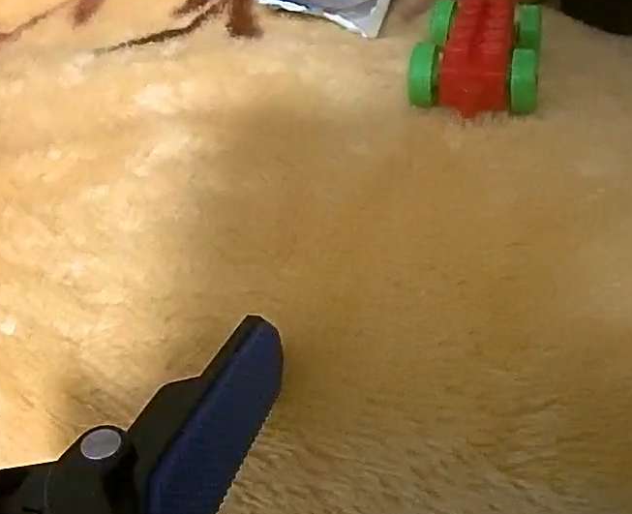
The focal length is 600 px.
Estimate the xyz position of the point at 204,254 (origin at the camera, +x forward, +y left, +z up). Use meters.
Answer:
(0.146, 0.028, 0.000)

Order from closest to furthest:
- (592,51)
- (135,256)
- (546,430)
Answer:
(546,430), (135,256), (592,51)

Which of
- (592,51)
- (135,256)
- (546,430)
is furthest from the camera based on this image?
(592,51)

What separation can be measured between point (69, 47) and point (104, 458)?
19.0 cm

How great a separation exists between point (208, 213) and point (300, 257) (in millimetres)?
28

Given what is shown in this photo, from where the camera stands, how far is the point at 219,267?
0.472 feet

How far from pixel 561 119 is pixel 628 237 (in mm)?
49

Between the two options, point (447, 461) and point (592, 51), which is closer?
point (447, 461)

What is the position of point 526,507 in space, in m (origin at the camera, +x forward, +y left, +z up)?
(0.114, -0.041, -0.055)

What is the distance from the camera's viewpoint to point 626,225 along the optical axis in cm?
13.7

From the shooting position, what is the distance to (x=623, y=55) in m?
0.193

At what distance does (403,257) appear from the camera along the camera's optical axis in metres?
0.141

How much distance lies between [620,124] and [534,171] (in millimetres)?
38

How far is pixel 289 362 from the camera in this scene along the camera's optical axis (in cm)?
13.0

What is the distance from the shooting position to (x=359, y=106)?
0.178 meters

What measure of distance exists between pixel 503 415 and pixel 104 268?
0.330 ft

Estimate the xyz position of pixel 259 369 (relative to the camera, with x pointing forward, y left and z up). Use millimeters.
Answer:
(115, 12, -22)

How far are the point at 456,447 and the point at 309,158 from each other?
87 mm

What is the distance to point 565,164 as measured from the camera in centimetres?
15.2

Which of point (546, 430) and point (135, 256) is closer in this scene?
point (546, 430)

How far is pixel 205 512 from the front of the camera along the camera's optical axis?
0.091 m

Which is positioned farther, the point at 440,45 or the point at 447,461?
the point at 440,45

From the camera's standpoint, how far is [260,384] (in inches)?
4.54
